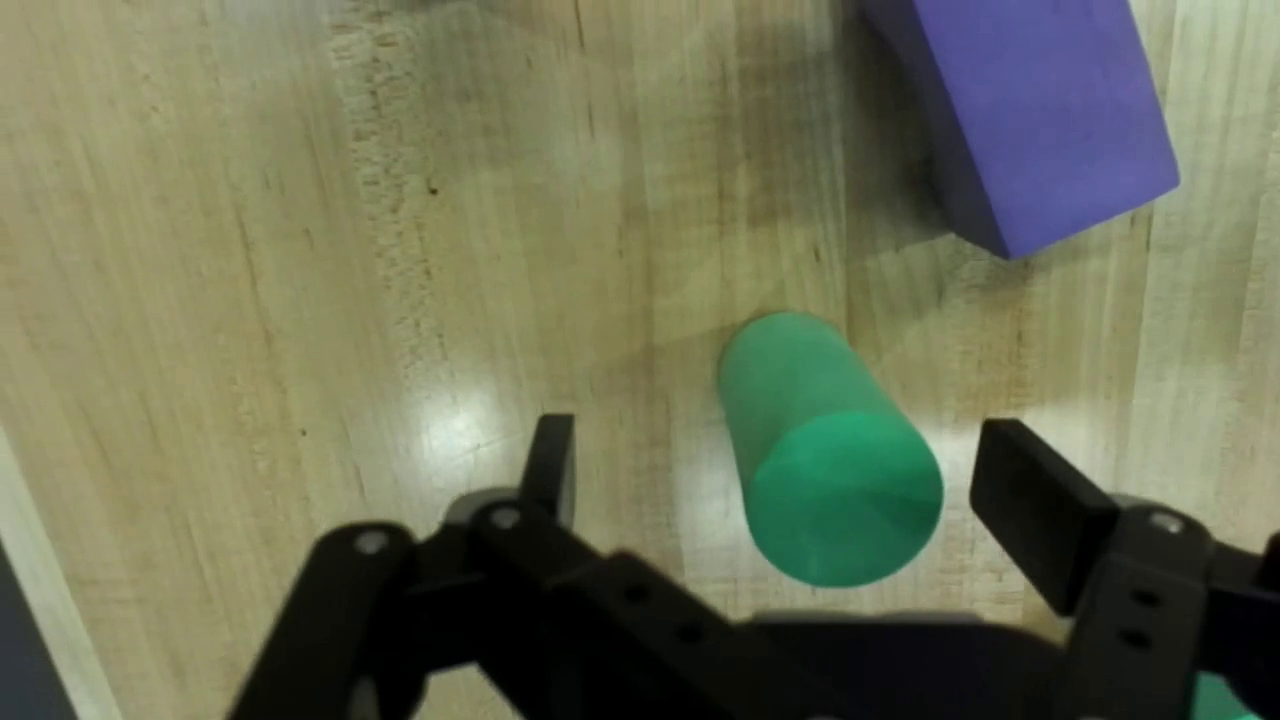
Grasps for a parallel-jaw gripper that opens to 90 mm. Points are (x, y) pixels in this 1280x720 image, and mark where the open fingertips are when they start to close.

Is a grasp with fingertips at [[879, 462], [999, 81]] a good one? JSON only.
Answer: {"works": false, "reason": "finger_hits_object"}

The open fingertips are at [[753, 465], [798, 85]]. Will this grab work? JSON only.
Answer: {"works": false, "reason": "finger_hits_object"}

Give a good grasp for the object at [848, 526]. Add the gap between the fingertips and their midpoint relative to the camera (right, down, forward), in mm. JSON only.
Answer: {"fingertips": [[694, 478], [947, 390]], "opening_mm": 61, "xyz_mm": [41, 17, 169]}

